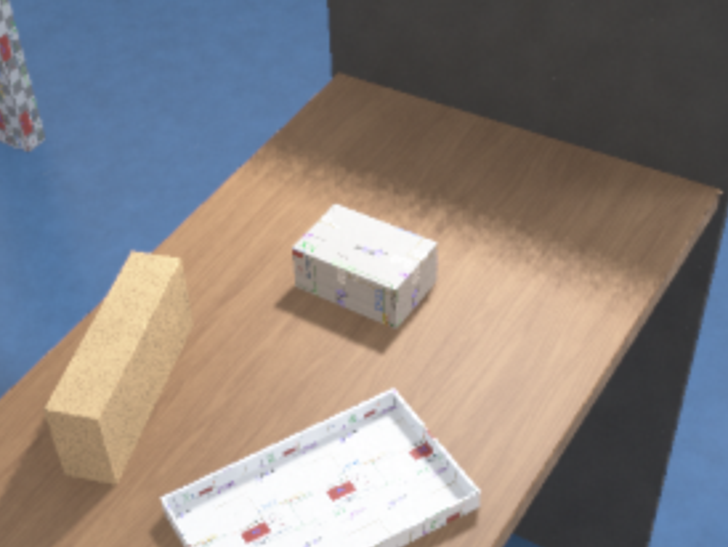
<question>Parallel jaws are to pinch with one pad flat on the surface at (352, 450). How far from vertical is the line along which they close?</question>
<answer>0 deg.</answer>
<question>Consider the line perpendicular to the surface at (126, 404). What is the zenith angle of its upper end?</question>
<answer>90 deg.</answer>
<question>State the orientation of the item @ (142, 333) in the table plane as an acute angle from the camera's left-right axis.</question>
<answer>76 deg.</answer>
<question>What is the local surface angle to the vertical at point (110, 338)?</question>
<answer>90 deg.</answer>
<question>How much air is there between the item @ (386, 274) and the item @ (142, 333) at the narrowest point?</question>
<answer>12.6 centimeters.</answer>
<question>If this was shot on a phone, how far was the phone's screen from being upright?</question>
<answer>43 deg.</answer>
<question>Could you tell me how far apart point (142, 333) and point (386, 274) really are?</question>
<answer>27.5 centimeters.</answer>
